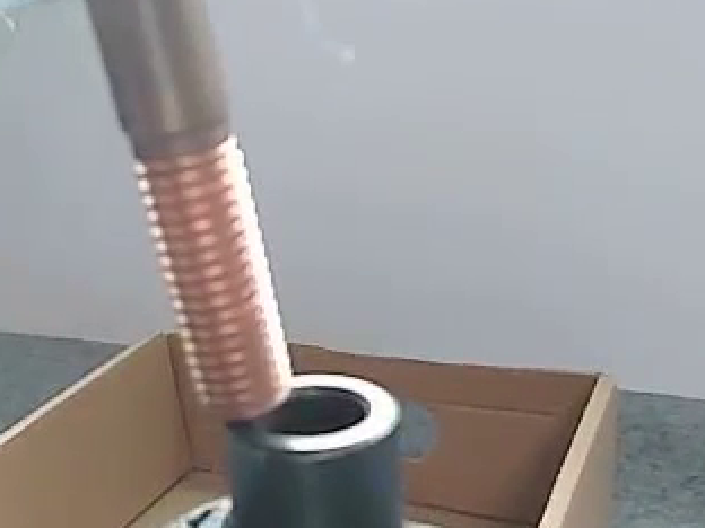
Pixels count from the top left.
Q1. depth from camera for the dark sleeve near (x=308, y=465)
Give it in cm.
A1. 10.1 centimeters

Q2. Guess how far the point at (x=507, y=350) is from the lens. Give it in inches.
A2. 19.1 inches

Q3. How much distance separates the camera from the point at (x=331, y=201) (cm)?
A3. 49.6 centimeters

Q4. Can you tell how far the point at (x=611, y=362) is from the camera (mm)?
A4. 466 millimeters

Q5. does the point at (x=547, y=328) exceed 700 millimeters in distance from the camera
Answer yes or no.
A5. No

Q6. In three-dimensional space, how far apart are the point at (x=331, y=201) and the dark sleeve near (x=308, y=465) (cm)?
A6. 39.8 centimeters

